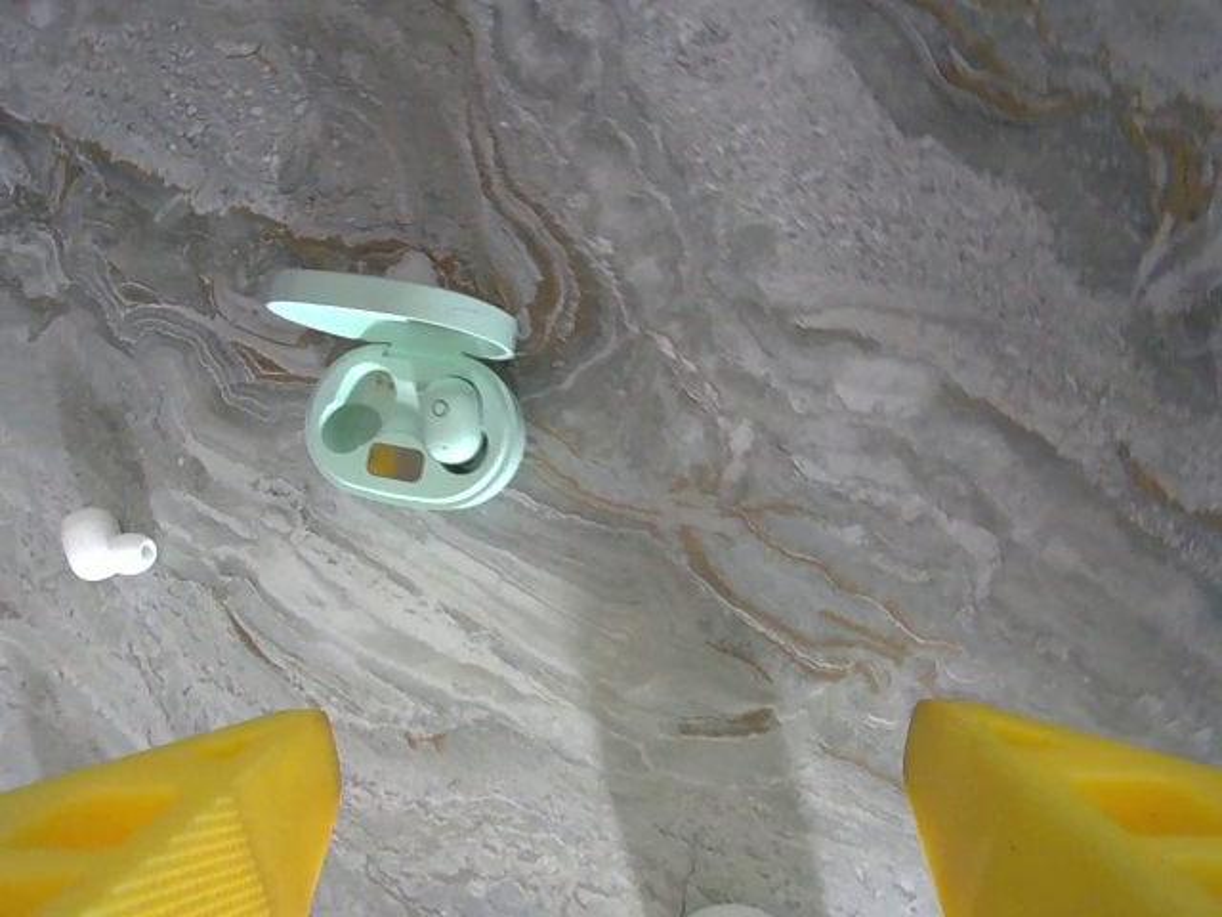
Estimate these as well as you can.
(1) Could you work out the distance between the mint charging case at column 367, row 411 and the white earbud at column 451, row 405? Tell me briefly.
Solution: The distance is about 2.8 cm.
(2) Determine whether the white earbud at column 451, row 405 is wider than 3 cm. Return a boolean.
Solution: false
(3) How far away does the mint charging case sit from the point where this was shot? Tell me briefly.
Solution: The camera is 19.6 cm from the mint charging case.
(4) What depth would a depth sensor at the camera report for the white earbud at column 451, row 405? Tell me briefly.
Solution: The white earbud at column 451, row 405 sits about 18.3 cm away.
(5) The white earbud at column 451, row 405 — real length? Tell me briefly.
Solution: Roughly 2.2 cm at its longest.
